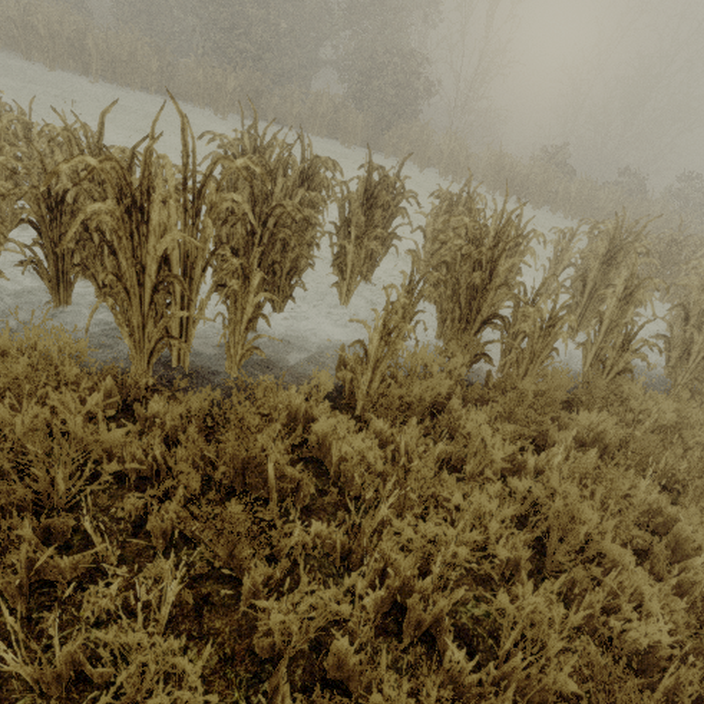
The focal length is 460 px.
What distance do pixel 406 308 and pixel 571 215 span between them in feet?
58.9

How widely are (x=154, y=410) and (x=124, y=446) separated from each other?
46cm

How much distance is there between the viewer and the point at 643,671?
2538 millimetres

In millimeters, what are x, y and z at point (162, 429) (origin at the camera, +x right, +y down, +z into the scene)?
(-1347, 568, 3449)

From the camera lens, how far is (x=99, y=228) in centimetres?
461

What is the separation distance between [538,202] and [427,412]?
708 inches

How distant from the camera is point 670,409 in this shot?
14.9ft

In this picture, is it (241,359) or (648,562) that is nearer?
(648,562)

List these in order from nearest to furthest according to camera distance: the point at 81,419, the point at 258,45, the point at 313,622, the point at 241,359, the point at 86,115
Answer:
the point at 313,622 → the point at 81,419 → the point at 241,359 → the point at 86,115 → the point at 258,45

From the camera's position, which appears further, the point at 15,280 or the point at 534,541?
the point at 15,280

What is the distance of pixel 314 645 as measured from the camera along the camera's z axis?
240cm

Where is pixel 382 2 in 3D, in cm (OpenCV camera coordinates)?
(149, -1578, 2126)

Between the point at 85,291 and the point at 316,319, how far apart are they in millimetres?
2495

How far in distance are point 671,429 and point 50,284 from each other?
6.31 meters

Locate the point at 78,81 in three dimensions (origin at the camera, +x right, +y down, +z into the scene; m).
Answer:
(-9.35, -9.35, 17.22)

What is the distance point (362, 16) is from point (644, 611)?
26.5 m

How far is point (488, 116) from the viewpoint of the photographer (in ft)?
85.3

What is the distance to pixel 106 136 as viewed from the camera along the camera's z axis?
458 inches

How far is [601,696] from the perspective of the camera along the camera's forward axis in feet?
6.17

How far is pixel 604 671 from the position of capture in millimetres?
2212

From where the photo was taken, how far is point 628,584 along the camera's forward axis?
273 centimetres

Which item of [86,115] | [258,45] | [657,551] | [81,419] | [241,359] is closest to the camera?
[81,419]

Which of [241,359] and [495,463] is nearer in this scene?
[495,463]
